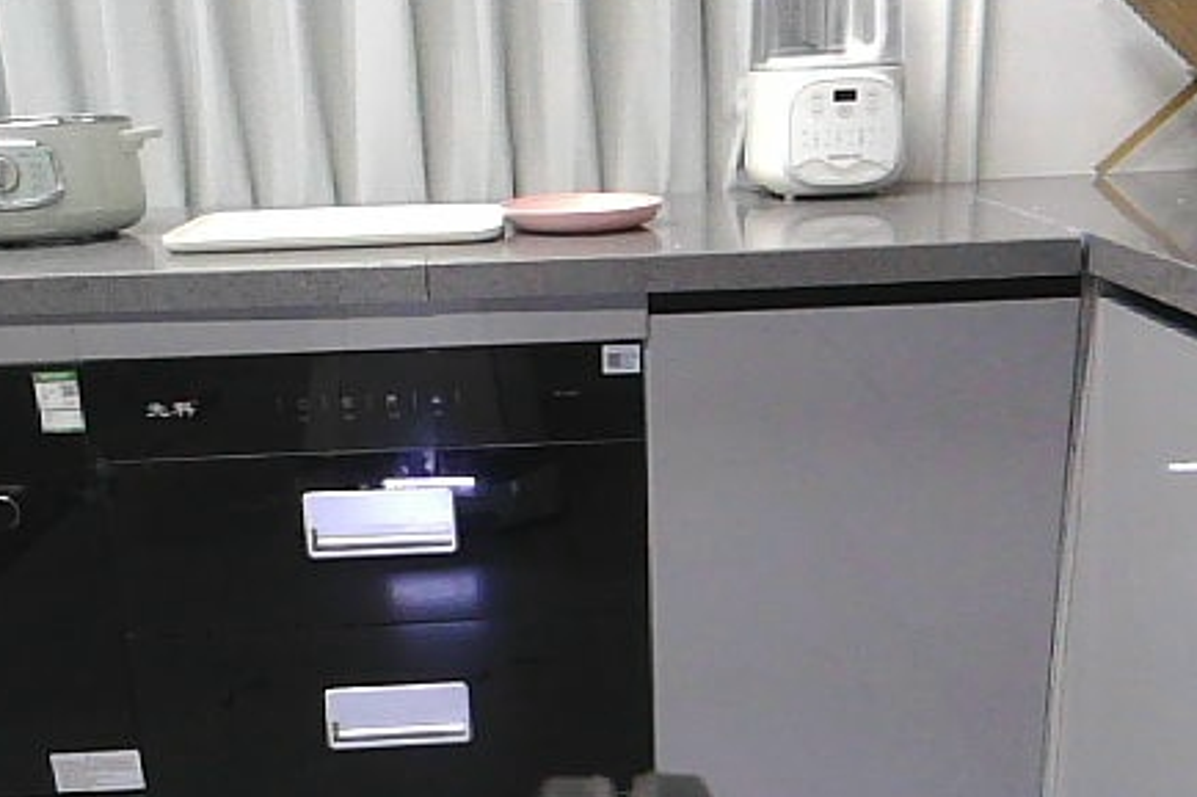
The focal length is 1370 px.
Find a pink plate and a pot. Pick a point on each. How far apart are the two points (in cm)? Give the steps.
Pink plate: at (544, 213), depth ≈ 157.1 cm
Pot: at (23, 177), depth ≈ 154.3 cm
Difference across the image ≈ 58.1 cm
Depth difference = 157.1 - 154.3 = 2.8 cm
Distance = √(difference across the image² + depth difference²) = √(58.1² + 2.8²) = 58.2 cm
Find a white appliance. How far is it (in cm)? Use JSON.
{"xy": [826, 70], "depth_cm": 177.0}
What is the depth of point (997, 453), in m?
1.503
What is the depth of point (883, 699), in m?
1.610
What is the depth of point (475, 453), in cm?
148.8
